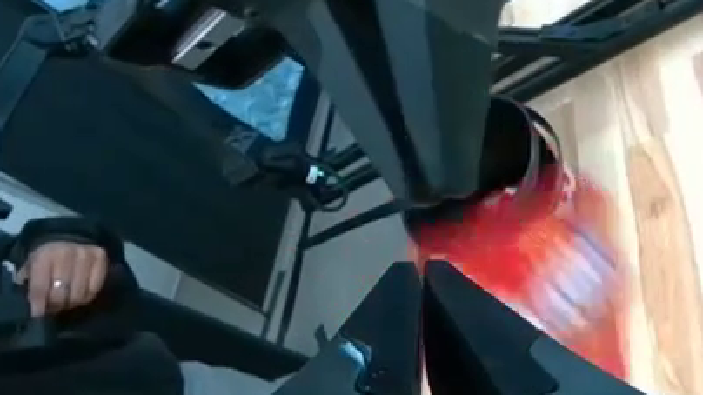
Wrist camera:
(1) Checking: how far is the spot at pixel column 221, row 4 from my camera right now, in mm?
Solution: ~146 millimeters
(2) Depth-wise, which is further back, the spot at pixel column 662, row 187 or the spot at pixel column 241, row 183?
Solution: The spot at pixel column 241, row 183
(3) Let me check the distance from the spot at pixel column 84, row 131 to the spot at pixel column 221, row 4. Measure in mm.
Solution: ~2367 millimeters
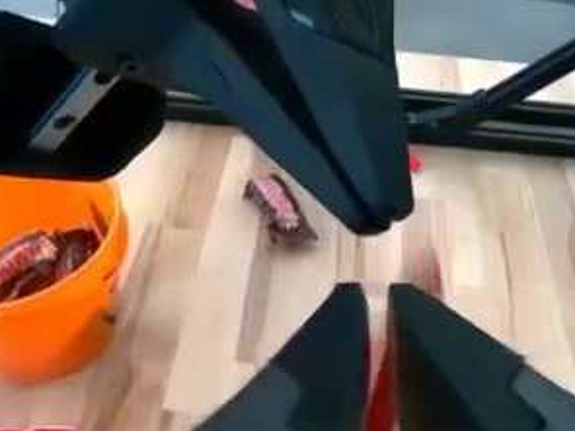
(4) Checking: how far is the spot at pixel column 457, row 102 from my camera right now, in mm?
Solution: ~693 millimeters
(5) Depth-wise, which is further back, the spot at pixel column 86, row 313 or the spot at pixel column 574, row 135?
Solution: The spot at pixel column 574, row 135
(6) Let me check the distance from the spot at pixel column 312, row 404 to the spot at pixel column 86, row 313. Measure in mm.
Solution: ~392 millimeters
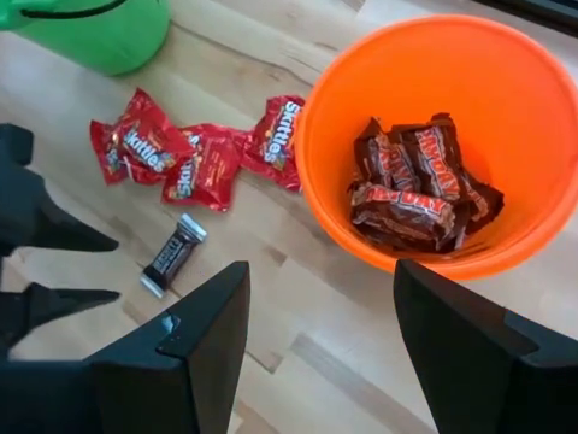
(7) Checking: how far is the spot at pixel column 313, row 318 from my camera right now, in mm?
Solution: ~319 millimeters
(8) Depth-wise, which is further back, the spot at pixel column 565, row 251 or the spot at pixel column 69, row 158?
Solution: The spot at pixel column 69, row 158
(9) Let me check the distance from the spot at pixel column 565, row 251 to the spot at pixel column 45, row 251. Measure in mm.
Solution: ~474 millimeters
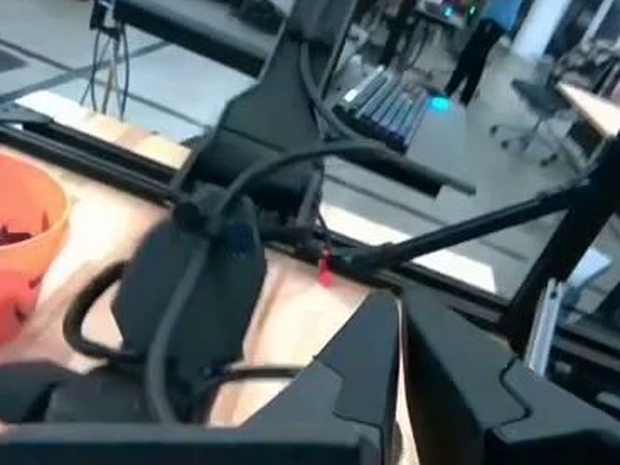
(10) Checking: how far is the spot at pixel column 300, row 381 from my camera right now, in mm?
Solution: ~70 millimeters
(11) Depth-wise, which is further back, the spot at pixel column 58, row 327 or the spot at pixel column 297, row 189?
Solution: The spot at pixel column 58, row 327
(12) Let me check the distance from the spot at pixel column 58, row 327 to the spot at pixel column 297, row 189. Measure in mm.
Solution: ~297 millimeters
